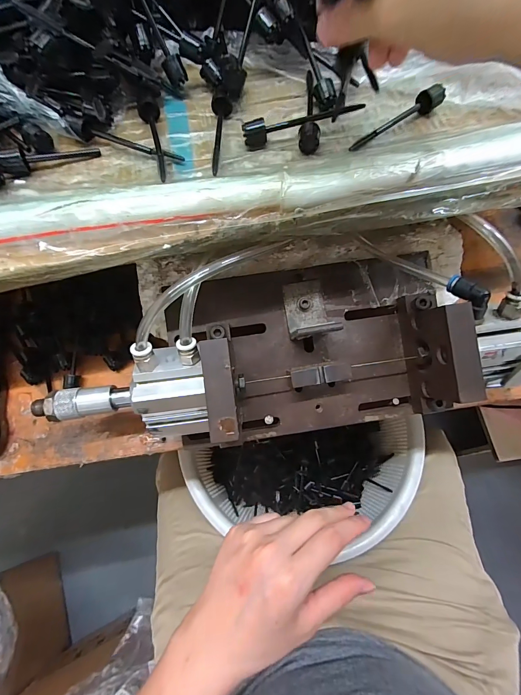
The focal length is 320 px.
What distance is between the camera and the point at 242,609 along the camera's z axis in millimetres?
205

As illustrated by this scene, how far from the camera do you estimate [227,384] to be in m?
0.22

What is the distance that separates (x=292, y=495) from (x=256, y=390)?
28.6 cm

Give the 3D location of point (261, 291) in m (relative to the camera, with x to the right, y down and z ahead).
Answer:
(0.001, -0.051, 0.294)

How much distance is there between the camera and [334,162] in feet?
0.71

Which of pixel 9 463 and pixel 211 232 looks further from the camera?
pixel 9 463

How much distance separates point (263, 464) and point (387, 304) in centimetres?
31.1

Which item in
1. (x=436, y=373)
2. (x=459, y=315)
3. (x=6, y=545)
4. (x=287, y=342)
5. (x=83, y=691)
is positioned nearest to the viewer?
(x=459, y=315)

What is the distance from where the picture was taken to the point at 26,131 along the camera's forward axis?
220 mm

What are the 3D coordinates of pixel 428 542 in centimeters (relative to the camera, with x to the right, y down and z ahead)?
(21.9, 25.3, 42.2)

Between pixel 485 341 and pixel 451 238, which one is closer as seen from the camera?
pixel 485 341

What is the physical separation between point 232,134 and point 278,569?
305 mm

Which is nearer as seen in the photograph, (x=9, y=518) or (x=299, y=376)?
(x=299, y=376)

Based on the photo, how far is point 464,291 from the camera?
23.7 cm

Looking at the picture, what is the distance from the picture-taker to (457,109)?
0.812 feet

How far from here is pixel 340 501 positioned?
503 mm

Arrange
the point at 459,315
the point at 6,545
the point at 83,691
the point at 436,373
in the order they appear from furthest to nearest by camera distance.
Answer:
the point at 6,545
the point at 83,691
the point at 436,373
the point at 459,315

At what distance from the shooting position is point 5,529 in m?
0.93

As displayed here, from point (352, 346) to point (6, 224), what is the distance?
27.0 cm

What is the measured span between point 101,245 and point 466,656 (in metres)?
0.53

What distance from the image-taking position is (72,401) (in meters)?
0.25

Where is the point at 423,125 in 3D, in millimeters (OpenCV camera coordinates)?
(123, -167, 244)

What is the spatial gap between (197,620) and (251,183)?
0.942 ft
